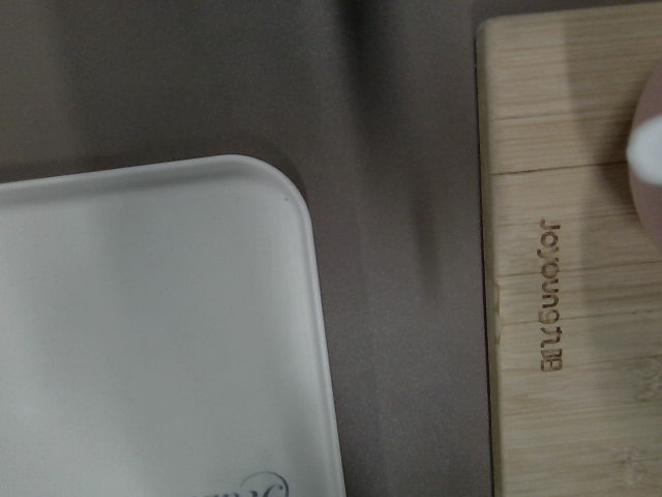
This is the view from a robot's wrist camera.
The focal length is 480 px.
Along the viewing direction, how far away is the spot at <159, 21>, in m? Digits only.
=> 0.211
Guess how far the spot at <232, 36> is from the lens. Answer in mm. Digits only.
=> 212
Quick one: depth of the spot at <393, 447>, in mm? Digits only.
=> 245
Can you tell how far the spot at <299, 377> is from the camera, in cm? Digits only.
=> 23.8
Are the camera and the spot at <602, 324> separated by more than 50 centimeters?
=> no
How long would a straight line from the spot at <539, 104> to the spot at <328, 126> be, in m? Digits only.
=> 0.091
